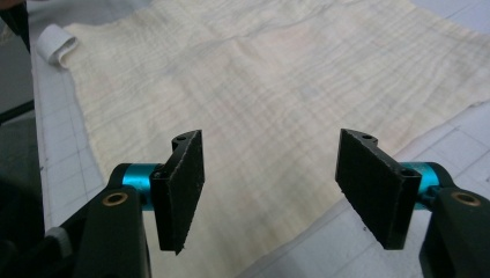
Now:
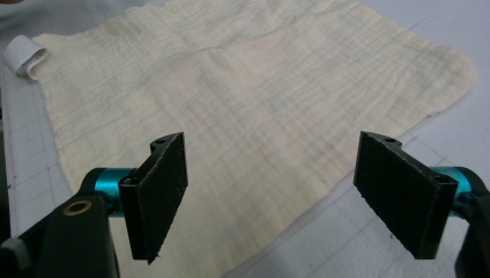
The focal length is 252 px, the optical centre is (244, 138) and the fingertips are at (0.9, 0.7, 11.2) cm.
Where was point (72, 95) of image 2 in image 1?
[100, 82]
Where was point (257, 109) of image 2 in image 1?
[287, 96]
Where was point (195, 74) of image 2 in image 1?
[223, 62]
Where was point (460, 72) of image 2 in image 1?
out of view
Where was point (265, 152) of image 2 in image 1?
[297, 139]
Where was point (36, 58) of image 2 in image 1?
[67, 47]
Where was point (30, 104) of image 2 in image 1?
[61, 91]
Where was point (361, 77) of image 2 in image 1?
[395, 66]
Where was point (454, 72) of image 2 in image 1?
out of view
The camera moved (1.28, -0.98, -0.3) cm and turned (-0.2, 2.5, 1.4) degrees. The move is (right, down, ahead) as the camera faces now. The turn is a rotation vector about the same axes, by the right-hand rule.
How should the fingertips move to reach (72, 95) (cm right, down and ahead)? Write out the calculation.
In image 1: (100, 82)
Lens distortion: small
Without the rotation = (100, 82) rotated by (0.2, -2.5, -1.4) degrees = (84, 83)
Shift in x = 84 − 72 = 12 px
Pixels from centre = 84 − 244 = -160 px
Depth = (focal length × move right − pixels from centre × move ahead) / shift = (252 × 1.28 − (-160) × (-0.3)) / 12 = (322.56 − 48) / 12 = 274.56 / 12 = 22.9 cm
Right of the camera ≈ -15.8 cm
Down from the camera ≈ -3.9 cm
Offset = (right, down, depth) − fingertips = (-15.8, -3.9, 22.9) − (0.9, 0.7, 11.2) = (-16.7, -4.6, 11.7) cm
Is that point where the fingertips would close? no
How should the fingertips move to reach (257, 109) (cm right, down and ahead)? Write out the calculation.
In image 1: (287, 96)
Lens distortion: small
Without the rotation = (287, 96) rotated by (0.2, -2.5, -1.4) degrees = (275, 94)
Shift in x = 275 − 257 = 18 px
Pixels from centre = 275 − 244 = 31 px
Depth = (focal length × move right − pixels from centre × move ahead) / shift = (252 × 1.28 − 31 × (-0.3)) / 18 = (322.56 − (-9.3)) / 18 = 331.86 / 18 = 18.4 cm
Right of the camera = (x − centre x) × depth / focal length = (257 − 244) × 18.4 / 252 = 0.9 cm
Down from the camera = (y − centre y) × depth / focal length = (109 − 138) × 18.4 / 252 = -2.1 cm
Offset = (right, down, depth) − fingertips = (0.9, -2.1, 18.4) − (0.9, 0.7, 11.2) = (0.0, -2.8, 7.2) cm
Is that point where the fingertips would close? no
